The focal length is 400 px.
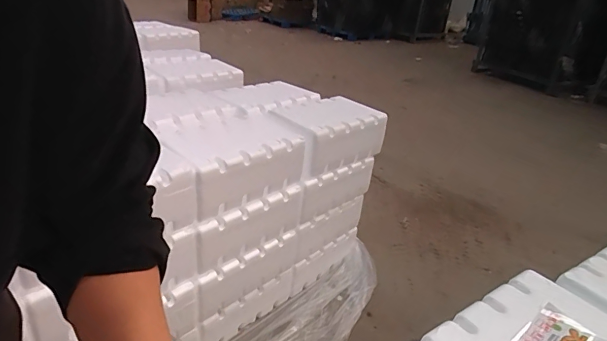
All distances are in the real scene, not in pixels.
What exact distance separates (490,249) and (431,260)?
32.3 centimetres

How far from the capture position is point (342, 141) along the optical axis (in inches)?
50.74

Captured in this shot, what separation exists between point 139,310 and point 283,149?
856mm

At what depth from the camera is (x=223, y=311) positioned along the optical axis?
119.1 centimetres

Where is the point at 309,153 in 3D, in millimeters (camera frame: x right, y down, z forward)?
(19, -51, 1216)

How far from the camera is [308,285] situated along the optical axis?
4.839 feet

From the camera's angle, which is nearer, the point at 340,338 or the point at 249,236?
the point at 249,236

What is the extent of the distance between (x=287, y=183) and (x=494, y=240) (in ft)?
3.885

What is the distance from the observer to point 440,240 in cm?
180.8

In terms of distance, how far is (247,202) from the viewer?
44.19 inches

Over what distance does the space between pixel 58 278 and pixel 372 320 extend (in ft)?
4.061

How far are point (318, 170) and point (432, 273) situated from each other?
2.265ft

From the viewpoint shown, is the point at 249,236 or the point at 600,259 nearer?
the point at 600,259

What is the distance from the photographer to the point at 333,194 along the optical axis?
53.94 inches

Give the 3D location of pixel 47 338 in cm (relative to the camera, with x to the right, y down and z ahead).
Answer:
(-53.0, 34.8, 83.4)

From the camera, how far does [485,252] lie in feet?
5.832

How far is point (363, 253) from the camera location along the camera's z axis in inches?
64.10

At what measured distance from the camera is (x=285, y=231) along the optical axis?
1.261 meters

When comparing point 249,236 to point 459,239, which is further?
point 459,239

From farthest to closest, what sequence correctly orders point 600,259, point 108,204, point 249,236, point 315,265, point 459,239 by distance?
point 459,239 → point 315,265 → point 249,236 → point 600,259 → point 108,204

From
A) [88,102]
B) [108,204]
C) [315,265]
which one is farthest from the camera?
[315,265]

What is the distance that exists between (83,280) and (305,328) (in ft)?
3.686

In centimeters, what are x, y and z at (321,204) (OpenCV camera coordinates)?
(6.0, 11.4, 134.4)
